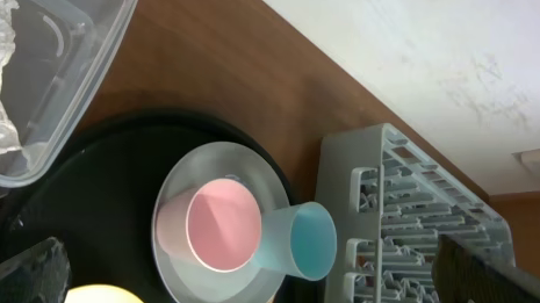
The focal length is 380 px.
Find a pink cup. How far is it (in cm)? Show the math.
Location: (208, 226)
Edge pixels: (165, 204), (260, 238)
Size in the image = √((260 - 165)² + (238 - 204)²) = 101 px
Physical size ≈ 9.6 cm
Distance = focal length × physical size / size in the image = 380 × 9.6 / 101 = 36.1 cm
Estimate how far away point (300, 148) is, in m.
0.556
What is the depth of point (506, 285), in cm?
6.9
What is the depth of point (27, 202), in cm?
29.9
